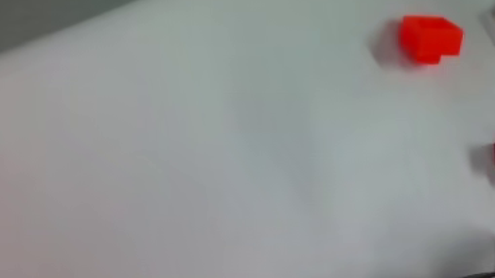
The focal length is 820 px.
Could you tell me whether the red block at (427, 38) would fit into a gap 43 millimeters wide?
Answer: Yep
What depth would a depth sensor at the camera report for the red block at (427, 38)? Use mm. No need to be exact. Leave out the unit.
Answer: 268
